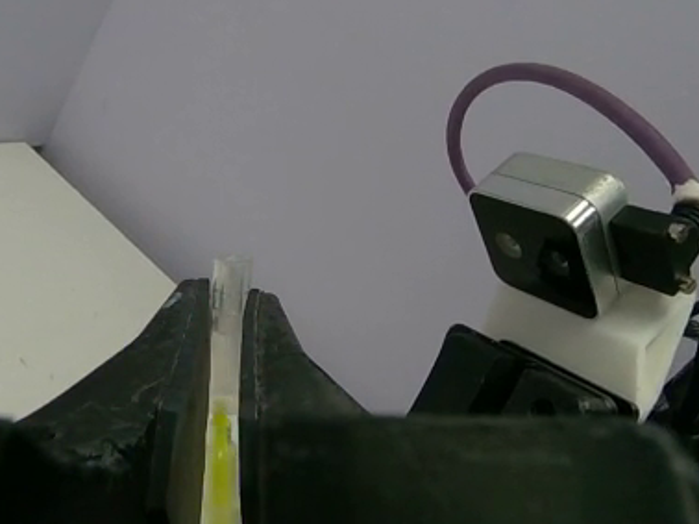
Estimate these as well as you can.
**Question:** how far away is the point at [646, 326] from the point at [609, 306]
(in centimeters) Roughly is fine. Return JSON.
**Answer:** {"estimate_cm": 1}

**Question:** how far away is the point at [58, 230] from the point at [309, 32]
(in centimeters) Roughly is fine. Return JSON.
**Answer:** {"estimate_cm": 37}

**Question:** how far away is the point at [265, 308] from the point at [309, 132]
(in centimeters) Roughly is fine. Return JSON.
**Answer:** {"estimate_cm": 71}

